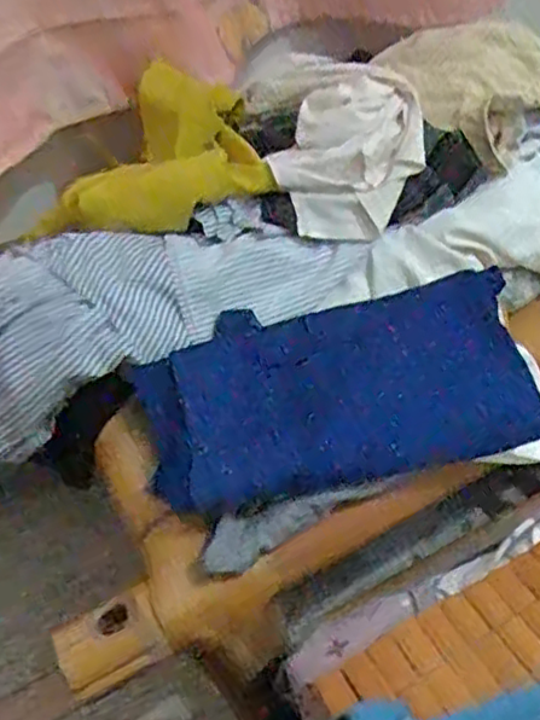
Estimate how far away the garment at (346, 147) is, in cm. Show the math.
Edges: (345, 64), (345, 241)
Real size: about 17.1 cm
Apparent size = 241 - 64 = 177 px
Focal length: about 770 px
Distance from the camera = focal length * real size / apparent size = 770 * 17.1 / 177 = 74.4 cm
